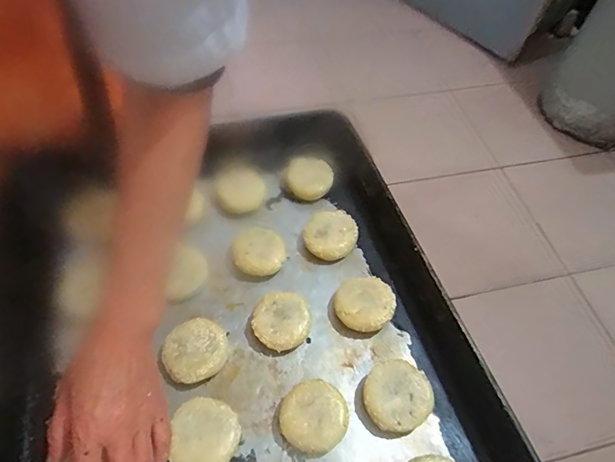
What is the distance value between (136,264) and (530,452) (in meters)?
0.35

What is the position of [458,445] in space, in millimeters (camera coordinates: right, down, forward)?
(137, 195, 384)

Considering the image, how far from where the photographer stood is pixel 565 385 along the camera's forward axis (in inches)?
54.48

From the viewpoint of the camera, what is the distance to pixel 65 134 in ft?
1.52

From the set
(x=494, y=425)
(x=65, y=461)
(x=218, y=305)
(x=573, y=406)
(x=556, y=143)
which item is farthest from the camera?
(x=556, y=143)

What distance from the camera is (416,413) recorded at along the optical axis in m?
0.37

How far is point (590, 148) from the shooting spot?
5.142 ft

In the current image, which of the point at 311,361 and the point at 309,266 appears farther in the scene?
the point at 309,266

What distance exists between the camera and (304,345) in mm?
424

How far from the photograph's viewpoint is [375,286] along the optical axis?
0.44 meters

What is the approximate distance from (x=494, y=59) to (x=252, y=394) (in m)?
1.90

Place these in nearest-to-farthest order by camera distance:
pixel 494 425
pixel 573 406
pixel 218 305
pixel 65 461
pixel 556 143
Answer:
1. pixel 65 461
2. pixel 494 425
3. pixel 218 305
4. pixel 573 406
5. pixel 556 143

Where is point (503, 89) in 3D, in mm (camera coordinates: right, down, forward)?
(806, -580, 1783)

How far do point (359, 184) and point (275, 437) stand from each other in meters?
0.30

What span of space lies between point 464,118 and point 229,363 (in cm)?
160.3

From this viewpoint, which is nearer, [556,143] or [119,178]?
[119,178]

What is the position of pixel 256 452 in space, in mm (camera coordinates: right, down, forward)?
(-44, 191, 364)

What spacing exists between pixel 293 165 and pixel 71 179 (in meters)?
0.25

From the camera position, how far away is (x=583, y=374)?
1373mm

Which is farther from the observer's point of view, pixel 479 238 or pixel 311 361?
pixel 479 238

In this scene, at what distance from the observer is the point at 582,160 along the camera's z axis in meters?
1.61

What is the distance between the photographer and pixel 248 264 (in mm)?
453

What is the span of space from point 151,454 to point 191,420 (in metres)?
0.04
